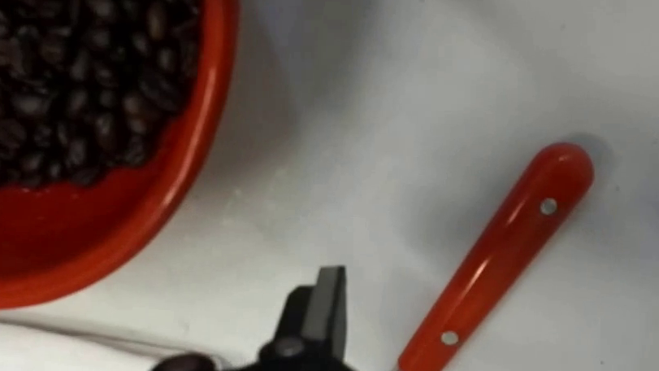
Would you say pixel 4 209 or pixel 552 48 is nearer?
pixel 552 48

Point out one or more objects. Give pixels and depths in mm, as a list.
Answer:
- red bowl (197, 147): 142 mm
- handle (497, 262): 176 mm

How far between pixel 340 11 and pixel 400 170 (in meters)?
0.049

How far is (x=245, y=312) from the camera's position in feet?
0.693

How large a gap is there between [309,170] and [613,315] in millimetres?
106

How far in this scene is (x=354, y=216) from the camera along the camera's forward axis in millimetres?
191

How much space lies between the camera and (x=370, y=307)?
0.198 metres

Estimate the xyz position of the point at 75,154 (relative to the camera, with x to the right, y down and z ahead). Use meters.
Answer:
(-0.077, -0.009, 0.194)

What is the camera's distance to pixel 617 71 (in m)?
0.160

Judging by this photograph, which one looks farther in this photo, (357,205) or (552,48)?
(357,205)

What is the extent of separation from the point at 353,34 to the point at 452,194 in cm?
5.6

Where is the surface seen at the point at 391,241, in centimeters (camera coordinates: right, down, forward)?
(2.0, 1.8, 19.0)

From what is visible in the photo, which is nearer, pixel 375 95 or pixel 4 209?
pixel 375 95

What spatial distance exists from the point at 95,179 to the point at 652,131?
0.169 m

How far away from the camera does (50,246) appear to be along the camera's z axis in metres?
0.186

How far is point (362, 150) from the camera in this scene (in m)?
0.185

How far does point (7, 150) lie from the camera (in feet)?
0.654

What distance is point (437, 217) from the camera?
18.4cm
